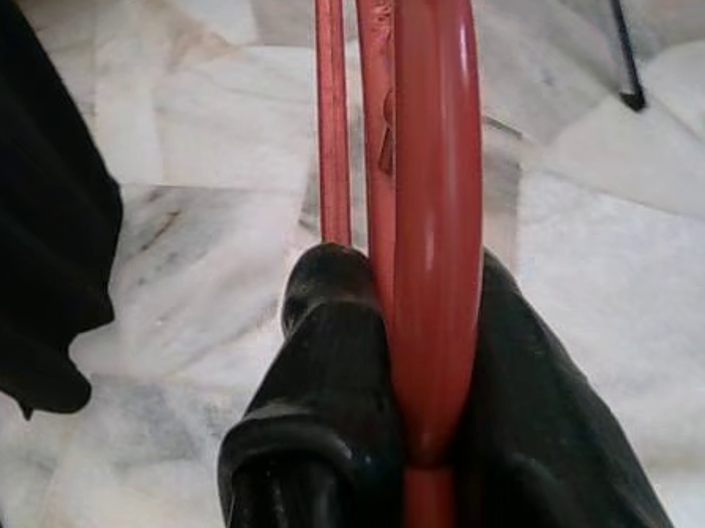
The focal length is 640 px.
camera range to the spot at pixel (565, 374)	62 mm.
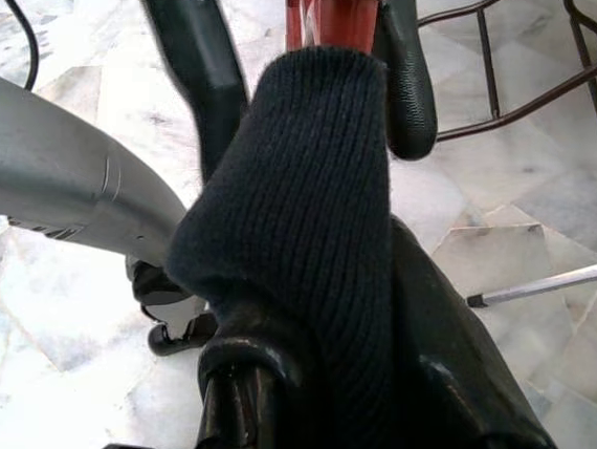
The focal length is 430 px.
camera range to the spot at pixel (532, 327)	869 mm.
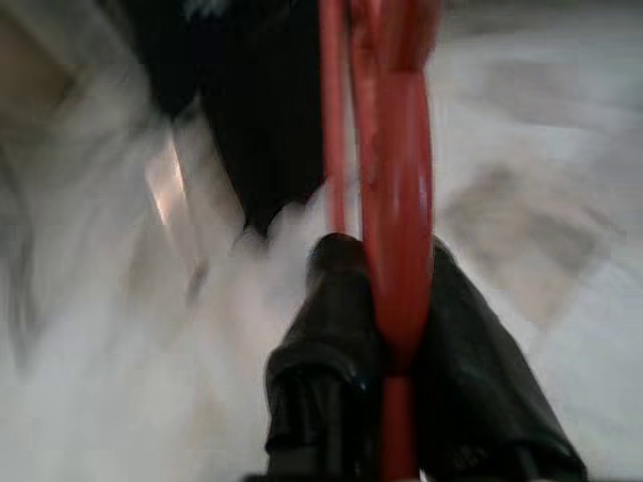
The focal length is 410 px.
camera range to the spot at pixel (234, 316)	854 mm.
